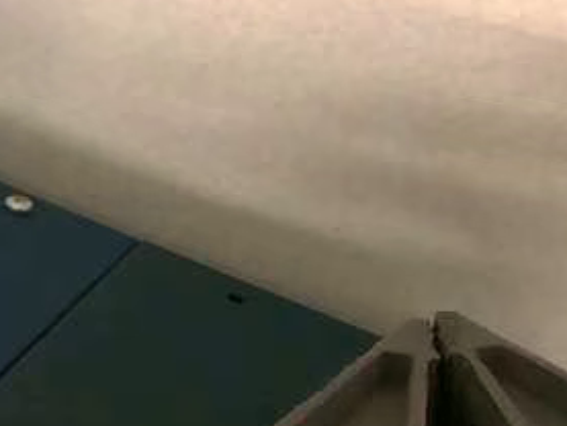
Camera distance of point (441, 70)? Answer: Maybe 7.0 inches.
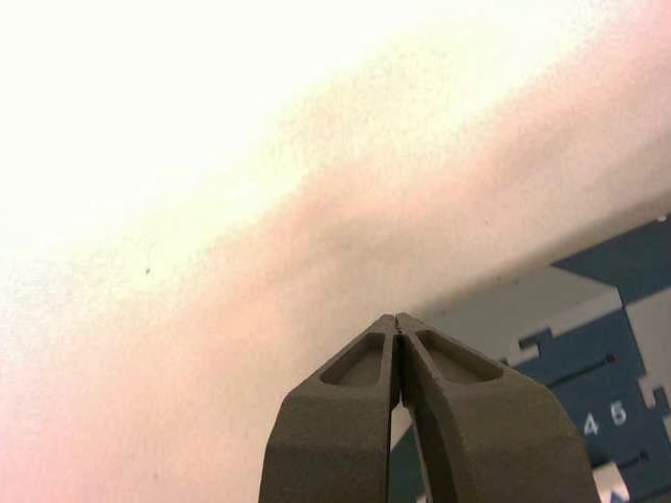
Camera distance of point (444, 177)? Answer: Maybe 11.1 inches.
